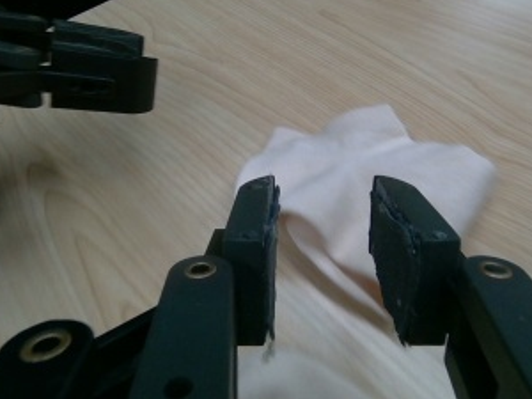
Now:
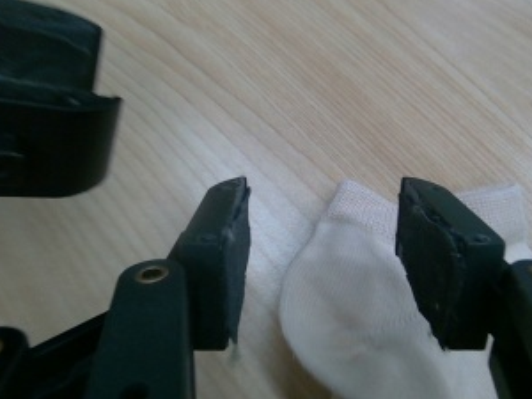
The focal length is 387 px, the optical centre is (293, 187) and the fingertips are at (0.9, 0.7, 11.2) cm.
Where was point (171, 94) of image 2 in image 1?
[207, 103]
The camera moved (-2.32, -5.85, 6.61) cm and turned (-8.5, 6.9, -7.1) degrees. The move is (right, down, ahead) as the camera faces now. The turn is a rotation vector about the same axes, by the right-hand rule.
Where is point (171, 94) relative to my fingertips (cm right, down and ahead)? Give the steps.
Same point in image 1: (207, 103)
Lens distortion: small
Corrected for the turn = (207, 103) rotated by (8.5, -6.9, 7.1) degrees = (167, 22)
Parallax in y = 22 - 94 = -72 px
Pixels from centre = 22 - 187 = -165 px
Depth = (focal length * move down - pixels from centre * move ahead) / parallax = (387 * (-5.85) - (-165) * 6.61) / (-72) = (-2263.95 - (-1090.65)) / (-72) = -1173.3 / (-72) = 16.3 cm
Right of the camera = (x - centre x) * depth / focal length = (171 - 293) * 16.3 / 387 = -5.1 cm
Down from the camera = (y - centre y) * depth / focal length = (94 - 187) * 16.3 / 387 = -3.9 cm
From the fingertips = (right, down, depth) - fingertips = (-5.1, -3.9, 16.3) - (0.9, 0.7, 11.2) = (-6.0, -4.6, 5.1) cm
Between the fingers? no
